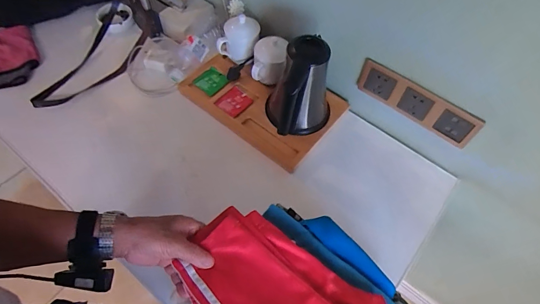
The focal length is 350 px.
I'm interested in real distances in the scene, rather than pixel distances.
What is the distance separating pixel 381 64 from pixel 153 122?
0.541 m

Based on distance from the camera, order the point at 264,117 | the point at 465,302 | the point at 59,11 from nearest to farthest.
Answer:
the point at 264,117
the point at 59,11
the point at 465,302

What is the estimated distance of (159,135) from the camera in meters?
0.831

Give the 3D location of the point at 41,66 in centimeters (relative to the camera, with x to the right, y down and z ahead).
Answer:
(-56.6, -21.0, 85.7)

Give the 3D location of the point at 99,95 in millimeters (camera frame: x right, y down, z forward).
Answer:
(-417, -137, 844)

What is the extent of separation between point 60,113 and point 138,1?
338mm

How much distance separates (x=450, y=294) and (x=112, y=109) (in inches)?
45.27

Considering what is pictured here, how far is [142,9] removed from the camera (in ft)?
2.930

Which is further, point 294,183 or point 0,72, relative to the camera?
point 0,72

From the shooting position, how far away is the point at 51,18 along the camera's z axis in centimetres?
96.4

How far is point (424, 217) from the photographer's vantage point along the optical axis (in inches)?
28.67

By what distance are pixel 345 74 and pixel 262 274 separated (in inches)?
20.07

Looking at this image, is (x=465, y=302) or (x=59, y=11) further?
(x=465, y=302)

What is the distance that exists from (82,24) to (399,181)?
0.945 meters

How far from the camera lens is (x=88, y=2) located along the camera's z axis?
95.7 centimetres

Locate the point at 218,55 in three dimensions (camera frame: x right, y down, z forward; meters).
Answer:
(-0.131, -0.248, 0.888)

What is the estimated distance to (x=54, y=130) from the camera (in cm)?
80.9

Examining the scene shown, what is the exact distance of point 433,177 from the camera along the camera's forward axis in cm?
79.1

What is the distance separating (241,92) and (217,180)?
0.741 feet

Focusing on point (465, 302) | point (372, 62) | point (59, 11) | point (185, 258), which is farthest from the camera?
point (465, 302)

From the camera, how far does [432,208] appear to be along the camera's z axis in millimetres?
741

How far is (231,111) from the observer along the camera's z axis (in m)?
0.839

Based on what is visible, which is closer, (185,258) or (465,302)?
(185,258)
